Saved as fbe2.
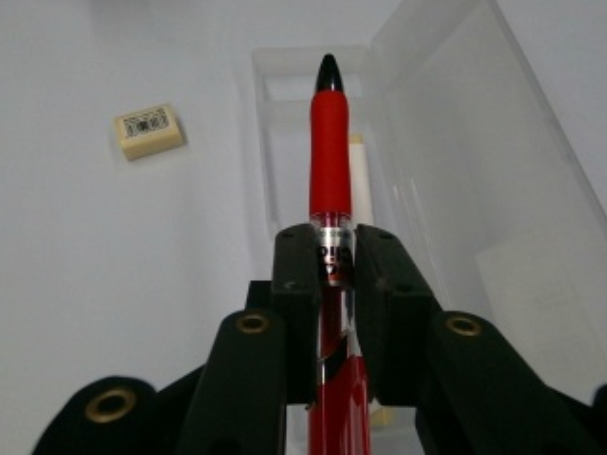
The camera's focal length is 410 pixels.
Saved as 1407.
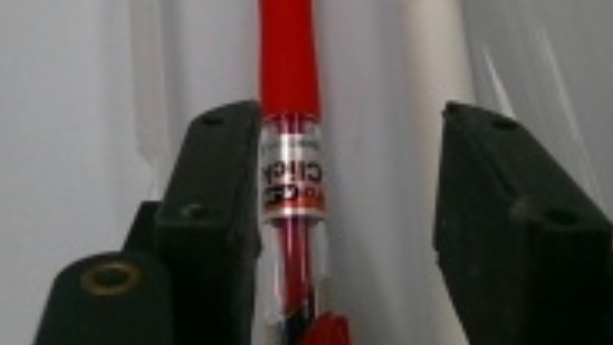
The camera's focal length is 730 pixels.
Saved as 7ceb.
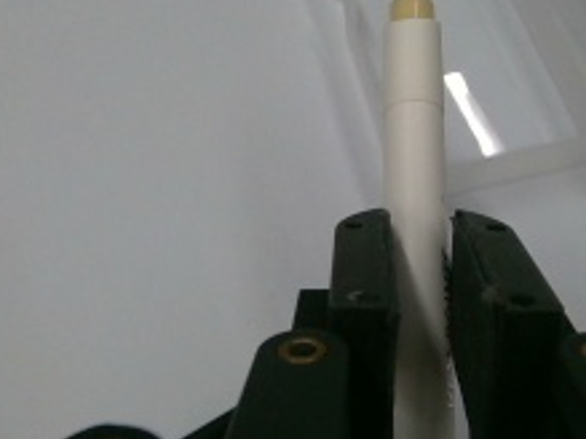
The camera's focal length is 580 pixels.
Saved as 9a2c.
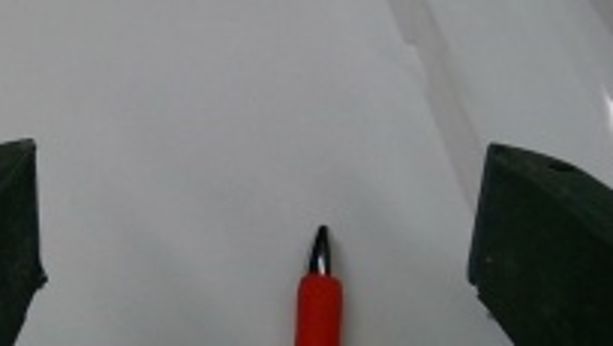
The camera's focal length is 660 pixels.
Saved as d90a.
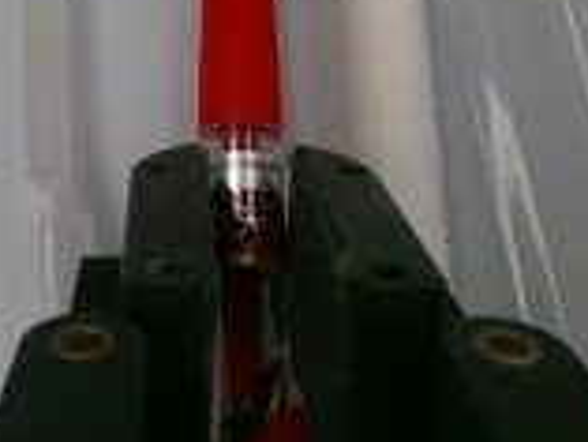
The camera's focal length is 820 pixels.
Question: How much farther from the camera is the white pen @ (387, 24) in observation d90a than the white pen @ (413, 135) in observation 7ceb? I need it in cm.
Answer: 2.2 cm

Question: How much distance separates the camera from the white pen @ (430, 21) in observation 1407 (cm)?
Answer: 14.6 cm

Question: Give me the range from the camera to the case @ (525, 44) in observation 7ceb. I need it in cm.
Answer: 20.9 cm

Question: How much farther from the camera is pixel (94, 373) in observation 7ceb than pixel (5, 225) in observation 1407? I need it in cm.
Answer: 2.8 cm

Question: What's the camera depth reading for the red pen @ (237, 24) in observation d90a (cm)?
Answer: 9.6 cm

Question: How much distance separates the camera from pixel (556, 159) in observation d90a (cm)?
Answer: 12.6 cm

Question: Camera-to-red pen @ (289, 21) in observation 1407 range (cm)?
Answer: 14.3 cm

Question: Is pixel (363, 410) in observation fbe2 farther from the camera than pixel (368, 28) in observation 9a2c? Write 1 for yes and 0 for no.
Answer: 0

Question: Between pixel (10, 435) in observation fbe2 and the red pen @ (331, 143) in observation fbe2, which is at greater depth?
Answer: pixel (10, 435) in observation fbe2

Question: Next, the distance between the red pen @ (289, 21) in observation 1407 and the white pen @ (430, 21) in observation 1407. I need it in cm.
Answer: 2.9 cm

